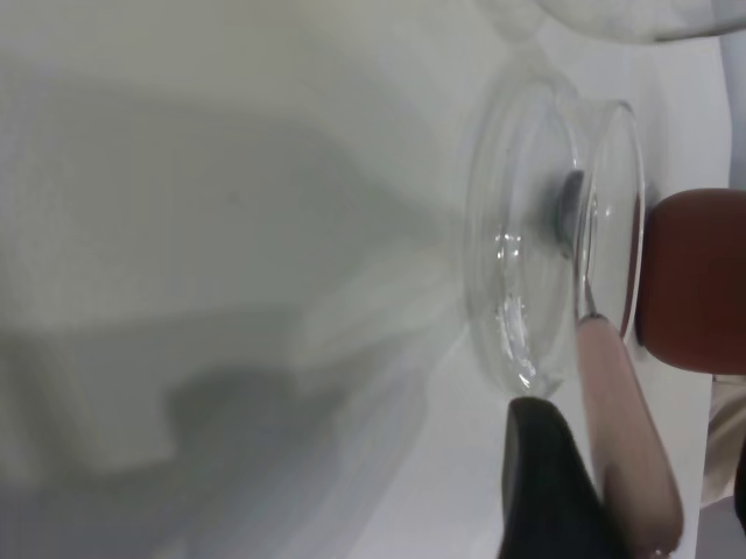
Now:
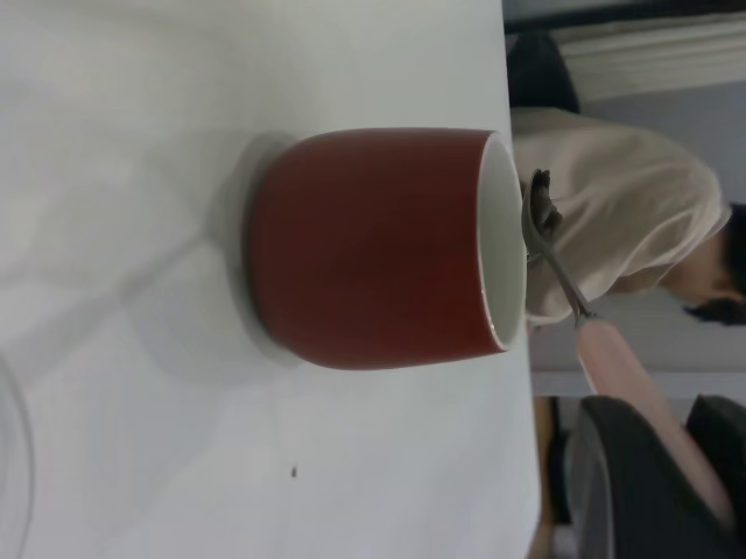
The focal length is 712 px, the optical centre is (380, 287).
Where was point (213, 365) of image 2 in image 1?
[617, 322]
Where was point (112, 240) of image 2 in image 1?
[610, 201]
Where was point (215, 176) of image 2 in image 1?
[638, 195]
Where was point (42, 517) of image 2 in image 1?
[569, 347]
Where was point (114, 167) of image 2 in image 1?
[618, 157]
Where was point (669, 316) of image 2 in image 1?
out of view
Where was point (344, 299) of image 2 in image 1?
[725, 299]
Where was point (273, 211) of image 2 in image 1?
[674, 228]
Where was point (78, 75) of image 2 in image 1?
[620, 95]
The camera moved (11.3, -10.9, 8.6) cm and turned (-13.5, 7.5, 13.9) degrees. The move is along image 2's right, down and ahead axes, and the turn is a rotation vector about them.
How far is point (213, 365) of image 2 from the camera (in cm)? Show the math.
In image 1: (617, 322)
Lens distortion: small
Without the rotation = (617, 322) rotated by (13.5, -7.5, -13.9) degrees = (503, 109)
Parallax in x = 503 - 213 = 290 px
Pixels from centre = 503 - 380 = 123 px
Depth = (focal length · move right - pixels from centre · move ahead) / parallax = (712 · 11.3 - 123 · 8.6) / 290 = (8045.6 - 1057.8) / 290 = 6987.8 / 290 = 24.1 cm
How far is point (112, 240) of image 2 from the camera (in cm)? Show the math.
In image 1: (610, 201)
Lens distortion: small
Without the rotation = (610, 201) rotated by (13.5, -7.5, -13.9) degrees = (474, -15)
Parallax in x = 474 - 112 = 362 px
Pixels from centre = 474 - 380 = 94 px
Depth = (focal length · move right - pixels from centre · move ahead) / parallax = (712 · 11.3 - 94 · 8.6) / 362 = (8045.6 - 808.4) / 362 = 7237.2 / 362 = 20.0 cm
